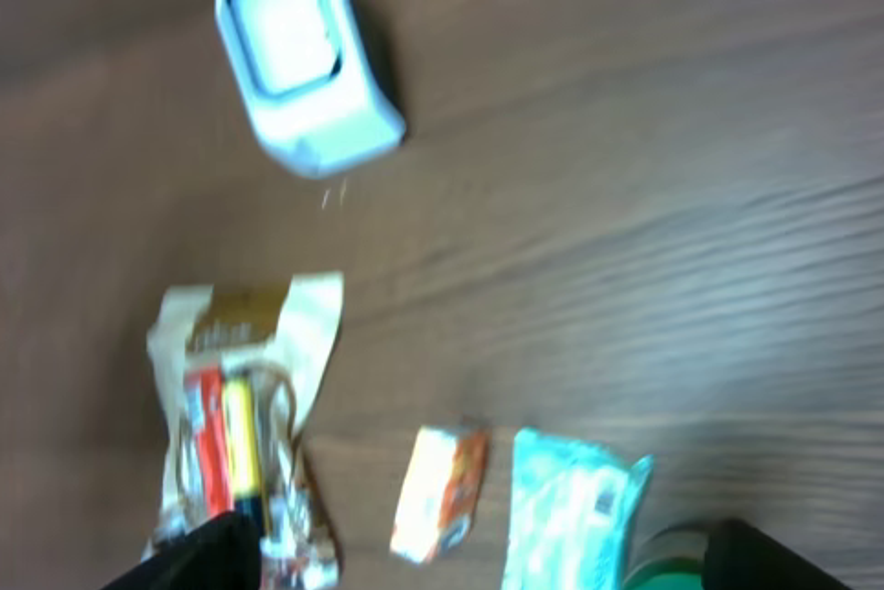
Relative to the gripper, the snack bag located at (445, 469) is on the left.
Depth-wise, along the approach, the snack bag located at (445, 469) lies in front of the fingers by 20 cm.
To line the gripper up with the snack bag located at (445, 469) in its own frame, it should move 2 cm to the left and 14 cm down.
